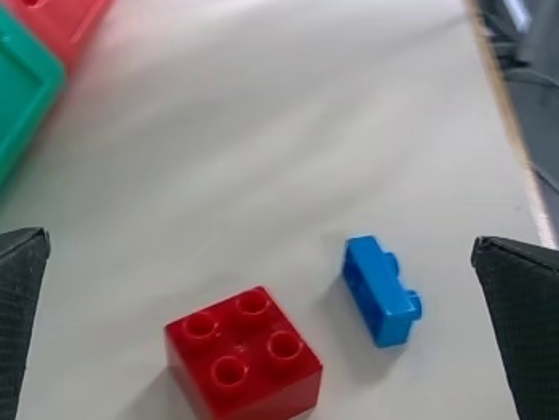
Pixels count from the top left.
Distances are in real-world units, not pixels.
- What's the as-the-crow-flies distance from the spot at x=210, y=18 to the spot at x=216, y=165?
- About 12.4 cm, straight-line.
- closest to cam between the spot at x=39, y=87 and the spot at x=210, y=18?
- Looks like the spot at x=39, y=87.
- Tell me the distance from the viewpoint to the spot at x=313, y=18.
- 33.9 cm from the camera.
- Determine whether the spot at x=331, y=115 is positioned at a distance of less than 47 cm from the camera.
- yes
